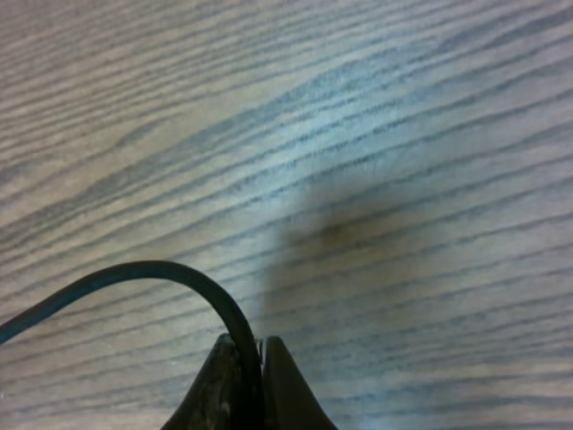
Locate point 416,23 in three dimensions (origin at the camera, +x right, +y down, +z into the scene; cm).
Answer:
(4.7, -7.0, 14.3)

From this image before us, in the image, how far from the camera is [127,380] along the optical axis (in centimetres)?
16.6

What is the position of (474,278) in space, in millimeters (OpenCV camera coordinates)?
(67, 23, 143)

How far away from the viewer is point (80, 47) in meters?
0.163

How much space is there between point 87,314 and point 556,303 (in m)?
0.185

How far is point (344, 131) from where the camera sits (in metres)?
0.148

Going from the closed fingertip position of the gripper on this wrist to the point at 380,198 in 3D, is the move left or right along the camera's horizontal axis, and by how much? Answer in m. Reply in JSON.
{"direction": "right", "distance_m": 0.041}

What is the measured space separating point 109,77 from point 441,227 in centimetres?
14.8

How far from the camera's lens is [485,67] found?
14.0 cm

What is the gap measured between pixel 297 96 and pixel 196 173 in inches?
2.01

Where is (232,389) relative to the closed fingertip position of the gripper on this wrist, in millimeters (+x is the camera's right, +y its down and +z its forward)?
(-3, -4, -28)

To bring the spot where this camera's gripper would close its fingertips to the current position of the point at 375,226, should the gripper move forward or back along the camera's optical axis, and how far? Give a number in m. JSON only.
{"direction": "forward", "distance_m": 0.053}

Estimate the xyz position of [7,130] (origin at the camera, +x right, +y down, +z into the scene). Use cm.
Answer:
(-13.0, -3.9, 17.0)

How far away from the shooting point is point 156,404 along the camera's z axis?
164 millimetres

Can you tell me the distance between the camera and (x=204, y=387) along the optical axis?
0.067 meters

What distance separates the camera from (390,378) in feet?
0.489

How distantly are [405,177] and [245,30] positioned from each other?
85mm

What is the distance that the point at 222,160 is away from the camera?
0.510ft

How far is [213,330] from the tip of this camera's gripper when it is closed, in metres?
0.070

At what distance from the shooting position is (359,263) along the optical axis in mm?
149

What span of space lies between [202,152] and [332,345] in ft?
0.304

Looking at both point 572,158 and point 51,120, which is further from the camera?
point 51,120

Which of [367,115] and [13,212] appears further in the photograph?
[13,212]

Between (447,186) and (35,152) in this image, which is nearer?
(447,186)

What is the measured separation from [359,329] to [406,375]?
0.024 metres
